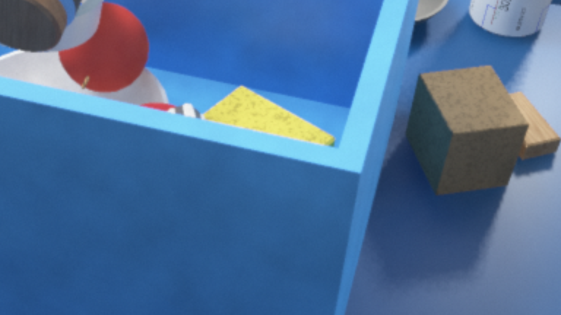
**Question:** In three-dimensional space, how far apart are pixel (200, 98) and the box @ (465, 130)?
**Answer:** ~8.2 inches

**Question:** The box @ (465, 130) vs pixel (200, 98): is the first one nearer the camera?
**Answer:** Yes

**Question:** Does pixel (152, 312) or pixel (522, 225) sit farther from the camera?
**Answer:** Pixel (522, 225)

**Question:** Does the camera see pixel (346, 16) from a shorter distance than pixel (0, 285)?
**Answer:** No

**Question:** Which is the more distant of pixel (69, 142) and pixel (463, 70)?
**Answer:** Pixel (463, 70)

